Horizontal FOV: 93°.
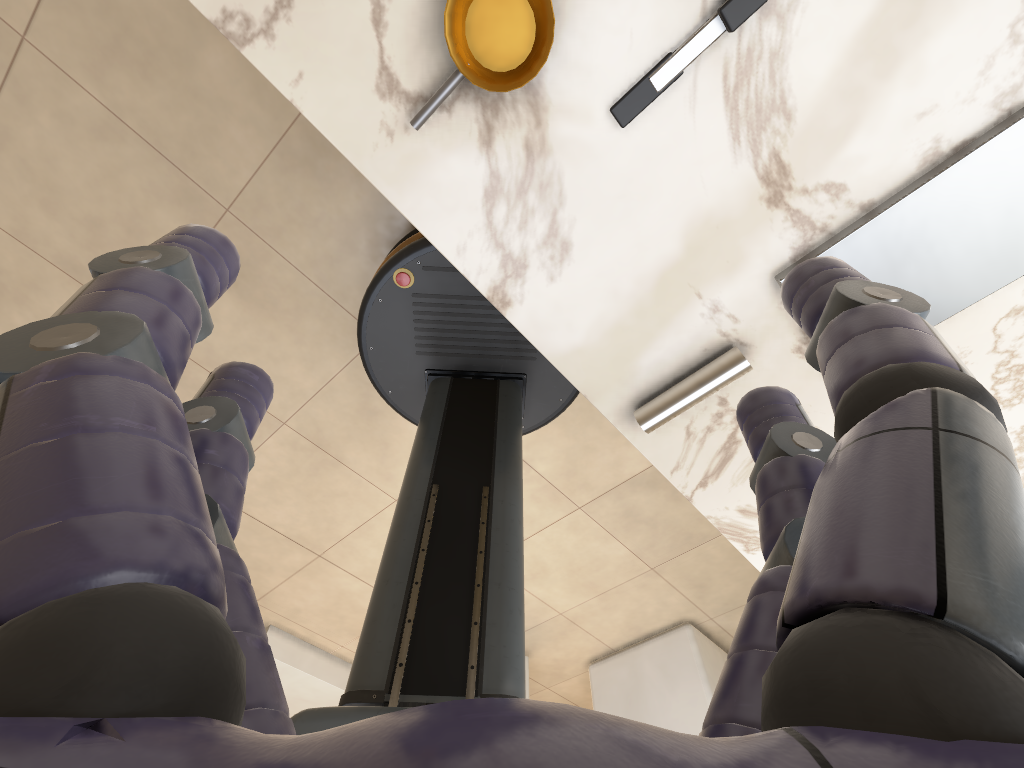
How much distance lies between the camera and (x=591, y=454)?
1.729 meters

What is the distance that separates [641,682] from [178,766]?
2653mm

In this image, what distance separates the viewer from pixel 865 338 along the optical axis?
9.7cm

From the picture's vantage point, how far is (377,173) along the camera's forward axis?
15.72 inches

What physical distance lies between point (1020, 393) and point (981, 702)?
0.687 m

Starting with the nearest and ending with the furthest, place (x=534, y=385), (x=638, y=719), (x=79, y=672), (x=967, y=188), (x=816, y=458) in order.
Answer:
1. (x=79, y=672)
2. (x=816, y=458)
3. (x=967, y=188)
4. (x=534, y=385)
5. (x=638, y=719)

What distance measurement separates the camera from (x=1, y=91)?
3.727 feet

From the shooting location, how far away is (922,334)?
94 mm

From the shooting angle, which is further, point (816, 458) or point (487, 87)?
point (487, 87)

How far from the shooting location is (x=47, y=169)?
1.228 meters

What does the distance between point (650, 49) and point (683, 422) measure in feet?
1.149

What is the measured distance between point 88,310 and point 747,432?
16.7 cm

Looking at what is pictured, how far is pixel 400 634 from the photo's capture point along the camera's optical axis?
67.2 centimetres

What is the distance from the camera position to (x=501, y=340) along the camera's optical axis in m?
1.186

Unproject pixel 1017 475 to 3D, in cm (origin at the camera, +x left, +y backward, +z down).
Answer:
(-6.6, -6.3, 1.2)

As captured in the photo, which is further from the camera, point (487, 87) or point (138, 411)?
point (487, 87)

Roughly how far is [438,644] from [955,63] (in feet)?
2.583

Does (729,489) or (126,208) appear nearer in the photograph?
(729,489)

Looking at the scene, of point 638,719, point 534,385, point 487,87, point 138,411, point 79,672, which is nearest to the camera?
point 79,672

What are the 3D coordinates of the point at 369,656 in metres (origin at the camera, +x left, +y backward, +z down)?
(0.189, -0.647, 0.362)

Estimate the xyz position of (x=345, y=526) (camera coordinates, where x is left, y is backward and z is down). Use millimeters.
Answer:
(667, -1950, 571)

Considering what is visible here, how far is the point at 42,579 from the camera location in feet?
0.138

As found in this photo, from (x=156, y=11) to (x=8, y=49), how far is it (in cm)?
36.7
